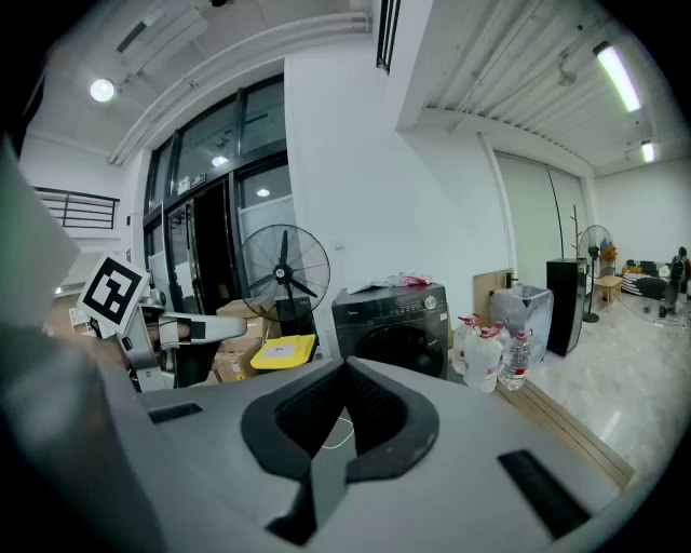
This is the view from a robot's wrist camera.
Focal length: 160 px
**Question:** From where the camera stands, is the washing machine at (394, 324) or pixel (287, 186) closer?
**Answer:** Of the two, the washing machine at (394, 324) and pixel (287, 186), the one nearest the camera is the washing machine at (394, 324).

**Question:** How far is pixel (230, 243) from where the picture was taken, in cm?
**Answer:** In this image, the depth of pixel (230, 243) is roughly 186 cm.

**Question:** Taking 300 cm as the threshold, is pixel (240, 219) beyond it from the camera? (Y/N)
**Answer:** N

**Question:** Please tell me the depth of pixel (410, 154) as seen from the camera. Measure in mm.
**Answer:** From the lens, pixel (410, 154) is about 1404 mm away.

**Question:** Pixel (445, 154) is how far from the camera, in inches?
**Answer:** The camera sees pixel (445, 154) at a depth of 54 in.

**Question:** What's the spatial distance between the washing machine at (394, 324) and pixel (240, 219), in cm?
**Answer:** The distance of the washing machine at (394, 324) from pixel (240, 219) is about 217 cm.

